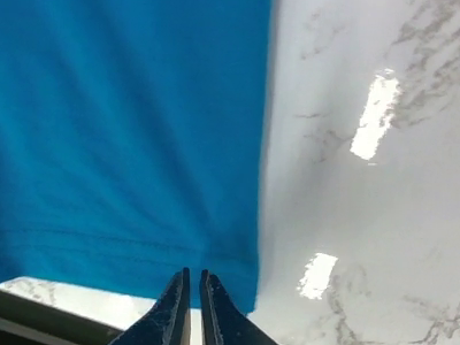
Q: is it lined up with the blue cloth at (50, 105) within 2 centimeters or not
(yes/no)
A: no
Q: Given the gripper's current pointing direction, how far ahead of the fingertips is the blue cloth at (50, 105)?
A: 5.1 centimeters along the approach axis.
